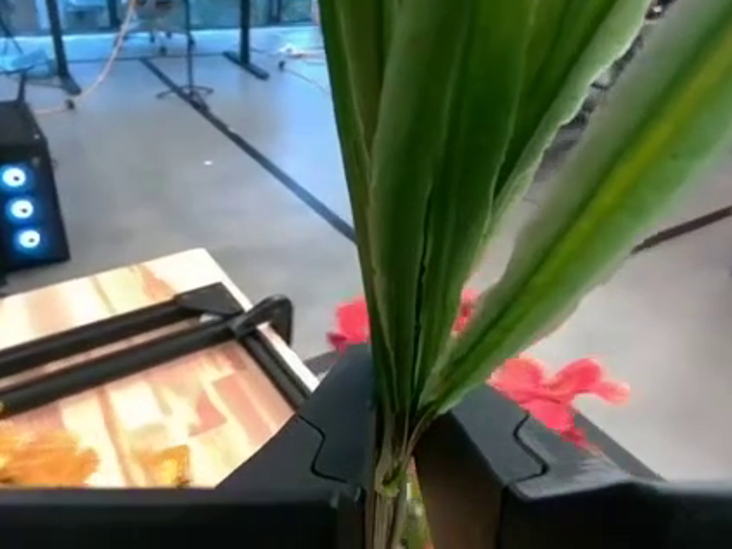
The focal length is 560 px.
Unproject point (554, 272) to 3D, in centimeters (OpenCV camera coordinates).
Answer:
(2.7, 0.0, 8.0)

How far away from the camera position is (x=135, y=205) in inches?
96.73

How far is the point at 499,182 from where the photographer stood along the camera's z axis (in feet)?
0.265

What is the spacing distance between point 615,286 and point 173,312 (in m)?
2.180

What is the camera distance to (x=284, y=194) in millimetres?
2692

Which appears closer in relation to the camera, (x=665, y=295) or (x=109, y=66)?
(x=665, y=295)

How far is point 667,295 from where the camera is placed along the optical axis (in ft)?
7.828

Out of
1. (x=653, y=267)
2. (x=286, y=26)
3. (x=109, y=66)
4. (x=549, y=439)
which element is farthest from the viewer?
(x=286, y=26)

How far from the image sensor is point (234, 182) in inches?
107.69

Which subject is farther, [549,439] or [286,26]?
[286,26]

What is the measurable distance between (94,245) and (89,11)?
2.375 meters

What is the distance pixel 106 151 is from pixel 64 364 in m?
2.649

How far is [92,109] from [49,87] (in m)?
0.509

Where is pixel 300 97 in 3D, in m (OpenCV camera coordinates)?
(-0.455, -1.217, 3.867)

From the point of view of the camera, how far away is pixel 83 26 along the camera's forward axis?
3718 mm

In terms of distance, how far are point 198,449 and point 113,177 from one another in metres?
2.482

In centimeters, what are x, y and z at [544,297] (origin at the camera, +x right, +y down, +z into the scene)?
(2.6, 0.3, 8.2)

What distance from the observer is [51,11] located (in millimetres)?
3422

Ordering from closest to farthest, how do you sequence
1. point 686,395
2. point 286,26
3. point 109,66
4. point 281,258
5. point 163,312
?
1. point 163,312
2. point 686,395
3. point 281,258
4. point 109,66
5. point 286,26

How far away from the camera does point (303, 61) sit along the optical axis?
4336mm

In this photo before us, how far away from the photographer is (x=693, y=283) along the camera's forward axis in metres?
2.488

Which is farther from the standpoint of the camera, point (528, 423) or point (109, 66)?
point (109, 66)

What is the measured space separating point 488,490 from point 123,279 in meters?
0.685
